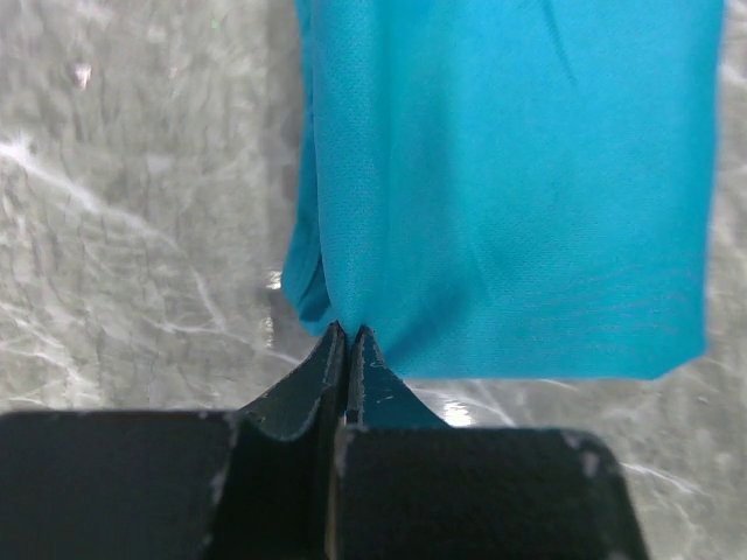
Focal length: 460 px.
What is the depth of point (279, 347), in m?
0.205
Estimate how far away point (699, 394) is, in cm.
23.3
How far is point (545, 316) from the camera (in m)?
0.208
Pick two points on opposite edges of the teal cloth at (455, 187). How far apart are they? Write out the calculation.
Physical size: about 19.9 cm
Edge pixels: (301, 187), (711, 189)
Size in pixels = sqrt((711 - 301)^2 + (189 - 187)^2) = 410 px
